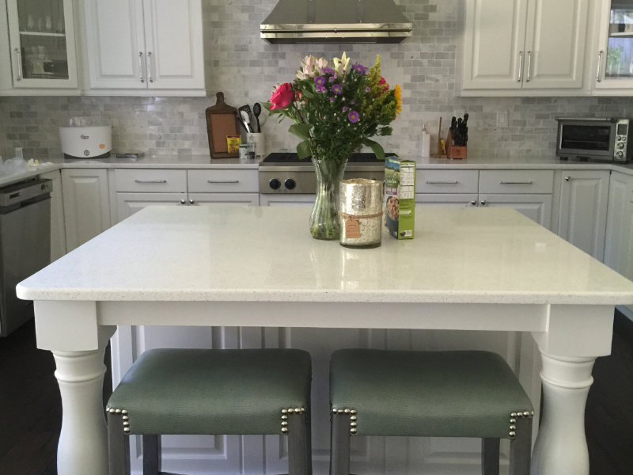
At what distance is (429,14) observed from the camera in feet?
14.8

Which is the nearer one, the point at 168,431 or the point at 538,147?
the point at 168,431

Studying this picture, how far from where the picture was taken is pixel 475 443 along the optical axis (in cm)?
206

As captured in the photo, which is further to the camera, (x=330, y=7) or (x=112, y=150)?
(x=112, y=150)

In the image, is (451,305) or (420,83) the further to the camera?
(420,83)

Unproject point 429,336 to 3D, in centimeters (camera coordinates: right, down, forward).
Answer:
(34, 29, 198)

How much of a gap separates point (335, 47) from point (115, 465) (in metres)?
3.62

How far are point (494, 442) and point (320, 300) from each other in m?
0.75

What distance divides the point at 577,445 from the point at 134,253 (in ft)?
4.00

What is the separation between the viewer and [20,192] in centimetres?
361

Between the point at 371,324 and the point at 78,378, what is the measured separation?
0.72 m

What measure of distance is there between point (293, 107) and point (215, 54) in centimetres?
299

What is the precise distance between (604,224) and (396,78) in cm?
168

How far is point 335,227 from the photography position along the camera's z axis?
1.94 m

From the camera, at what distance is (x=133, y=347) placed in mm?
2049

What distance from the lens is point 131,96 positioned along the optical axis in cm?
474

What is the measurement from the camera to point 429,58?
459 centimetres

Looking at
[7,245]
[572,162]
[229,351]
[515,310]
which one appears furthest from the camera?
[572,162]

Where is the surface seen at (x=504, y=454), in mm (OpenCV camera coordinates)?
(583, 672, 2057)

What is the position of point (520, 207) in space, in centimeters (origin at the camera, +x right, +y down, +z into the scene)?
(129, -19, 420)

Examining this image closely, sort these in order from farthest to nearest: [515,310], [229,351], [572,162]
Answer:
[572,162] → [229,351] → [515,310]

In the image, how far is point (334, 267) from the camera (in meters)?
1.66

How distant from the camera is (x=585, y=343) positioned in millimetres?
1503
